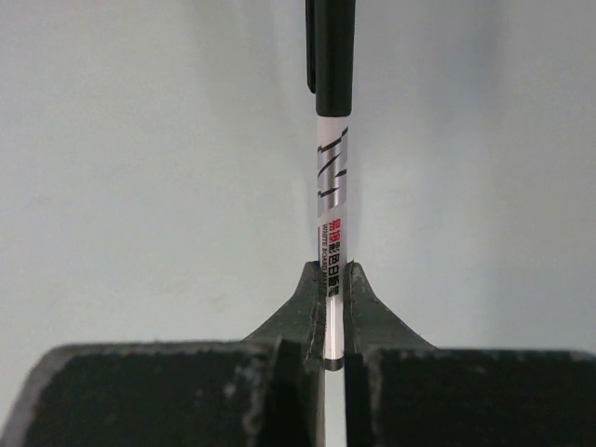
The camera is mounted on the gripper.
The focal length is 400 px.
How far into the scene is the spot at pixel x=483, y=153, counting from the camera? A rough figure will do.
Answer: Looks like 6 in.
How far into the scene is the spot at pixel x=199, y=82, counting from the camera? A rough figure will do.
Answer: Looks like 7 in.
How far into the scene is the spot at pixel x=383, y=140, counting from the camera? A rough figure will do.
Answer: Looks like 7 in.
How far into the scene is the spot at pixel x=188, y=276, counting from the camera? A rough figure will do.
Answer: Looks like 8 in.
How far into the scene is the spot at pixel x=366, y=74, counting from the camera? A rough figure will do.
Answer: Looks like 7 in.
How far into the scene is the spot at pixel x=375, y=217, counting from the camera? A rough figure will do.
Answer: Looks like 7 in.
